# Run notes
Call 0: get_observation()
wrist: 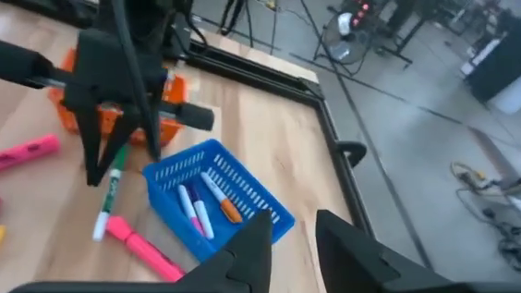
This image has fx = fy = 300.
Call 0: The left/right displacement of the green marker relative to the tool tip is 182 millimeters to the left.
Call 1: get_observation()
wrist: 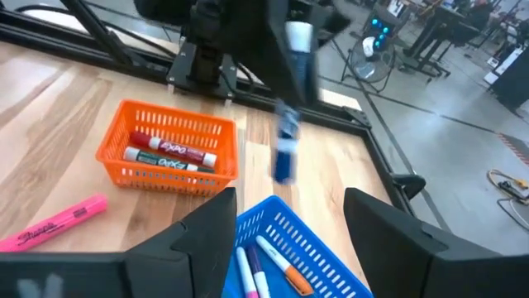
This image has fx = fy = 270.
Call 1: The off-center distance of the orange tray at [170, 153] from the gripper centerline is 142 millimeters to the left.
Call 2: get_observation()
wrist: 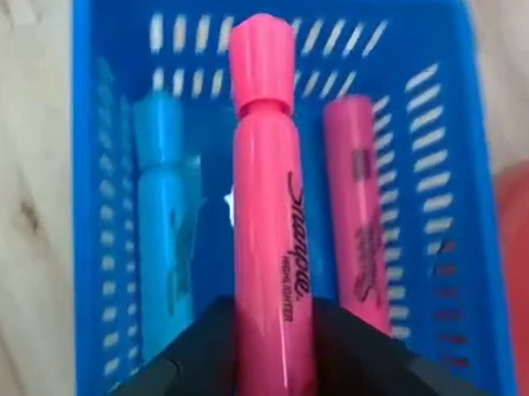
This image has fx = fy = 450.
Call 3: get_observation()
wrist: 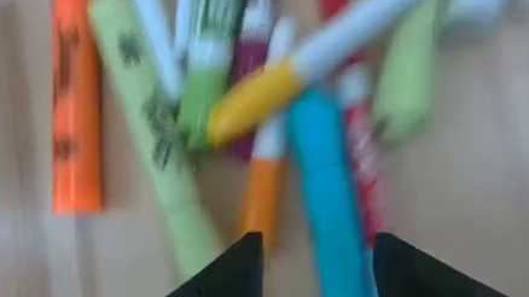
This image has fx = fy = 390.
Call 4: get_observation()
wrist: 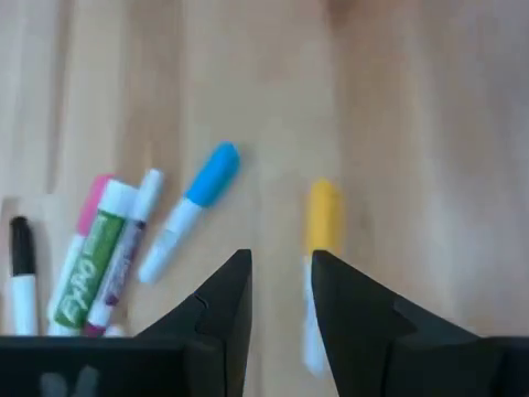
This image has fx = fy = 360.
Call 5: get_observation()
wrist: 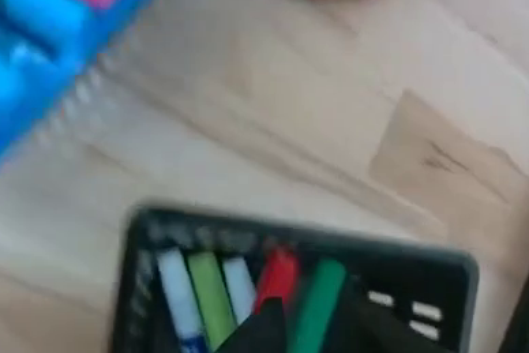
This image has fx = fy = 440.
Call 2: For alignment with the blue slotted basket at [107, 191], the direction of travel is left.
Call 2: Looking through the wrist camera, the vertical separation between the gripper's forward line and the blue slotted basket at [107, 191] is 23 millimeters up.
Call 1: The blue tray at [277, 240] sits 322 millimeters from the camera.
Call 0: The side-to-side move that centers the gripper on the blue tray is 115 millimeters to the left.
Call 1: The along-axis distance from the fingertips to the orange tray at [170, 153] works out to 246 millimeters.
